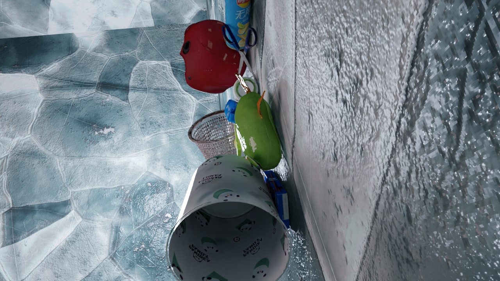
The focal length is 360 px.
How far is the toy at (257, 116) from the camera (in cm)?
81.1
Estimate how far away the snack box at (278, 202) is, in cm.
84.1
